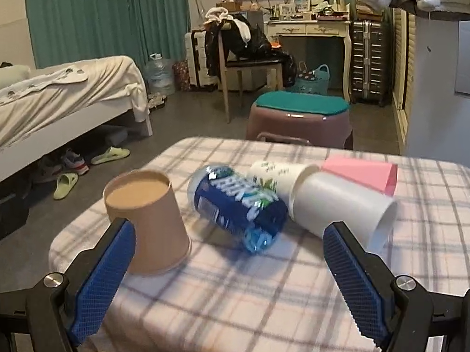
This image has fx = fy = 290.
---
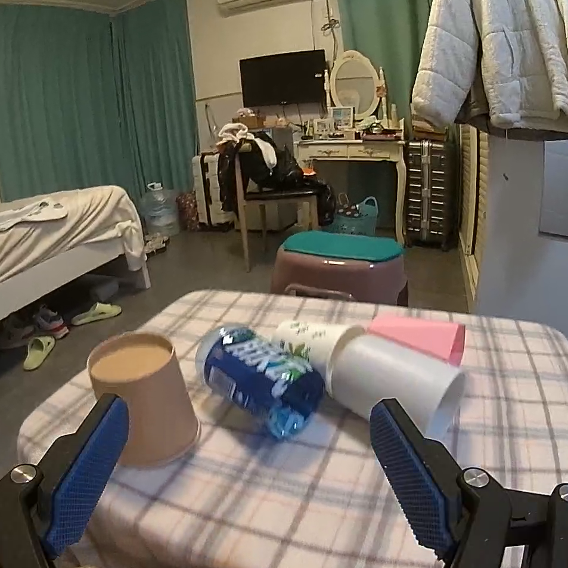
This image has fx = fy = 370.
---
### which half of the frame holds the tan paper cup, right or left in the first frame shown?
Left

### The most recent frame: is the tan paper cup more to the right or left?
Left

